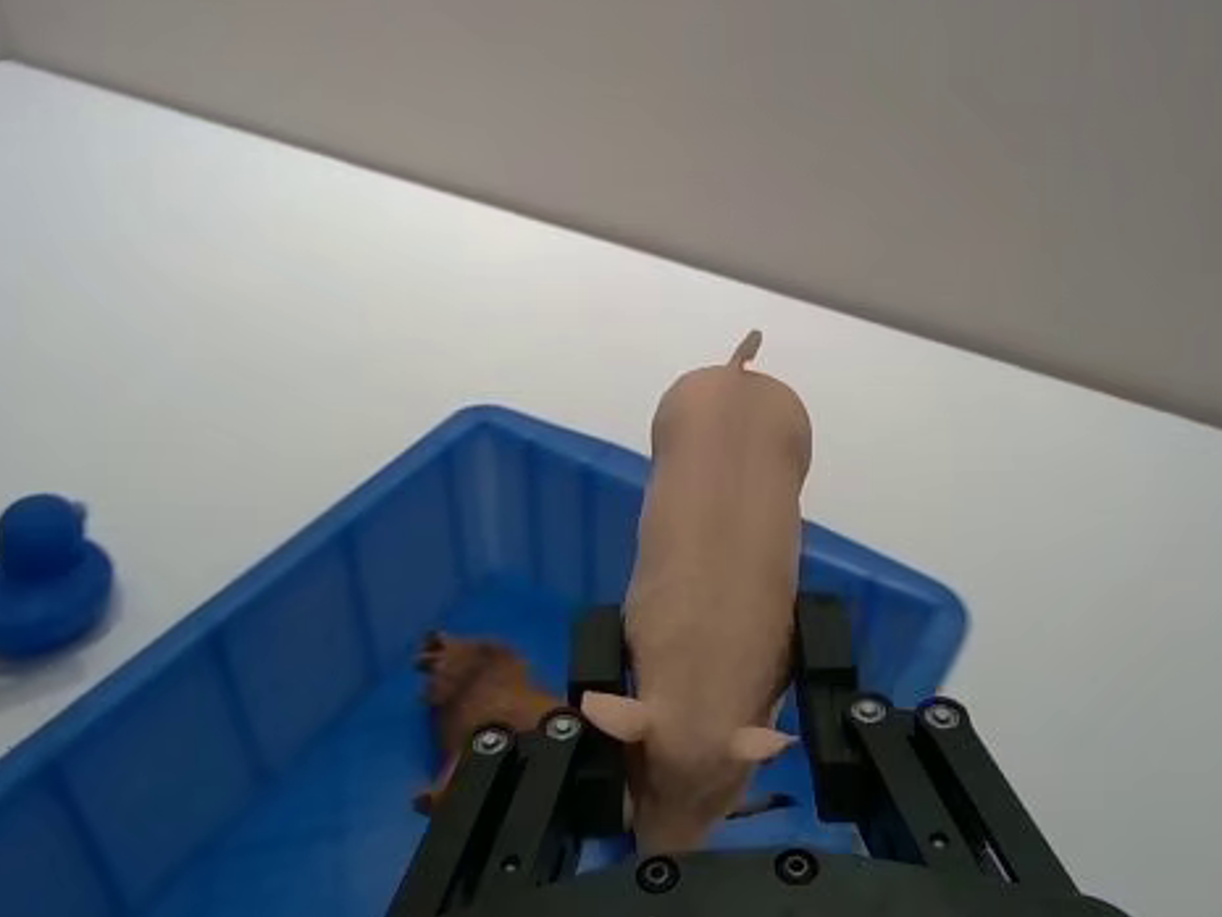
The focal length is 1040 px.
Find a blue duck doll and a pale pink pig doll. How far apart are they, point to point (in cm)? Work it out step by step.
Blue duck doll: pixel (35, 576), depth ≈ 34.2 cm
Pale pink pig doll: pixel (721, 526), depth ≈ 16.8 cm
Difference in the image plane ≈ 22.5 cm
Depth difference = 34.2 - 16.8 = 17.4 cm
Straight-line distance = sqrt(difference in the image plane^2 + depth difference^2) = sqrt(22.5^2 + 17.4^2) = 28.4 cm
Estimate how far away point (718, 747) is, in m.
0.15
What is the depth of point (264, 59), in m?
0.68
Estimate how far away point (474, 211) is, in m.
0.63
